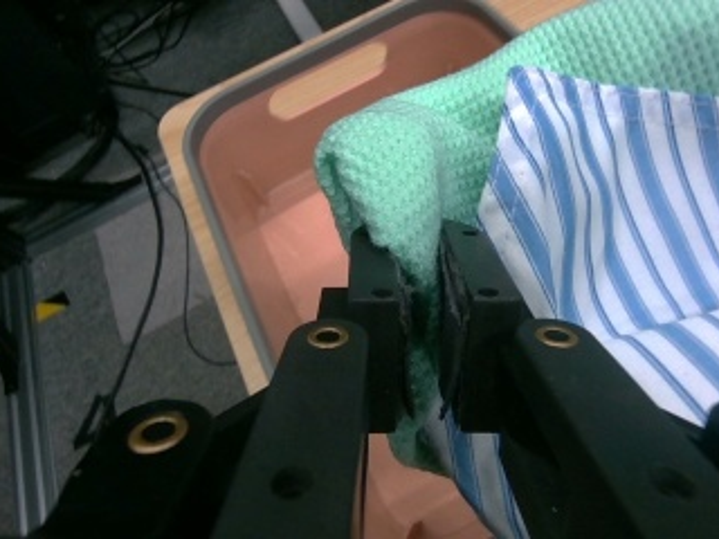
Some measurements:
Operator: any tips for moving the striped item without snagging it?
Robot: Lift it slowly and keep the loose edges clear of the gripper joints.
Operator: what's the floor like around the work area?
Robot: It's a grey carpet-like floor with black cables running across it.
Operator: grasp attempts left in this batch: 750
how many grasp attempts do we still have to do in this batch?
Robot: There are 750 grasp attempts left in this batch.
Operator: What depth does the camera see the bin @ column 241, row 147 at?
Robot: ~0.318 m
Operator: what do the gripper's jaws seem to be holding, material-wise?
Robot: Soft textured fabric
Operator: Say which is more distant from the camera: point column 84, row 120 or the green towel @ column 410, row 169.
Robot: point column 84, row 120
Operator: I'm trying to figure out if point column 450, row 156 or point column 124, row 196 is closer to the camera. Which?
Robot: point column 450, row 156
